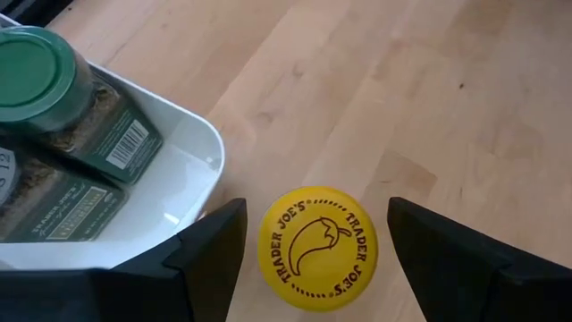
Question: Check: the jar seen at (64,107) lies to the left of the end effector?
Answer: yep

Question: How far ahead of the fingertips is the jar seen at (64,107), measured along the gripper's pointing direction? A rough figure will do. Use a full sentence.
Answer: Looking down the gripper's axis, the fingertips are behind the jar seen at (64,107) by 1in.

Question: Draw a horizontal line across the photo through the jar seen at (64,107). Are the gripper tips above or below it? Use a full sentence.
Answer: The gripper tips appear below the jar seen at (64,107) in the photo.

